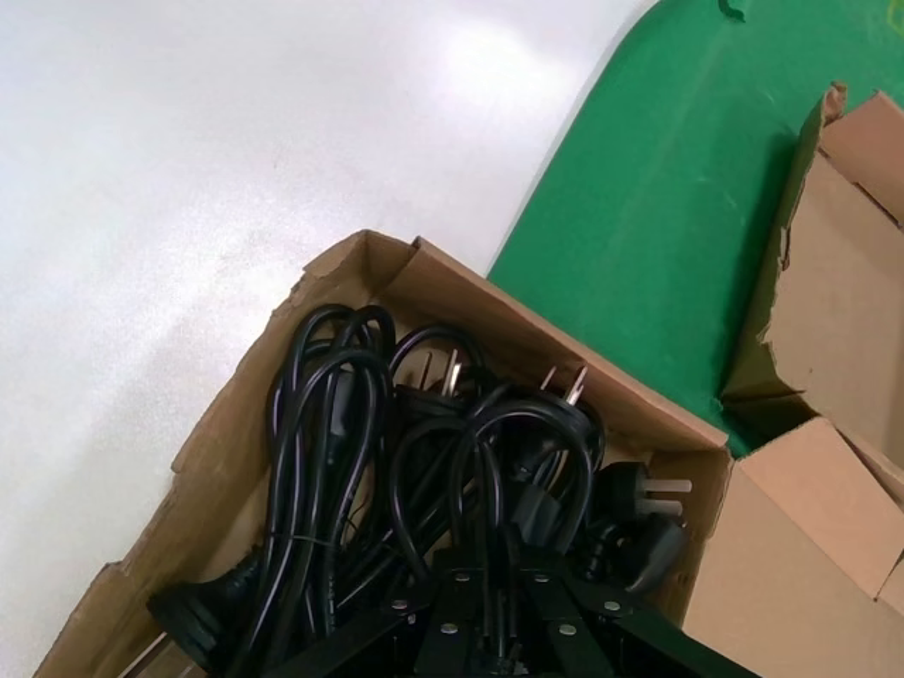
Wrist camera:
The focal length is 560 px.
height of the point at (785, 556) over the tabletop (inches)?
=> Roughly 1.6 inches
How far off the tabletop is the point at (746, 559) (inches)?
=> Roughly 1.9 inches
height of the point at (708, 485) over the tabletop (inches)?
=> Roughly 2.0 inches
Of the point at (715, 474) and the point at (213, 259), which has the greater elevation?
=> The point at (715, 474)
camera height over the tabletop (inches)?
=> Roughly 10.3 inches
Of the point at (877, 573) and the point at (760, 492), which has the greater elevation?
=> The point at (760, 492)
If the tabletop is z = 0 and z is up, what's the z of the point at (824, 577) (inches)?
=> Roughly 1.2 inches
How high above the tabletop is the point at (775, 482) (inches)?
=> Roughly 2.1 inches
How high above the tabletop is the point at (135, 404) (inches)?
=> Roughly 0.0 inches
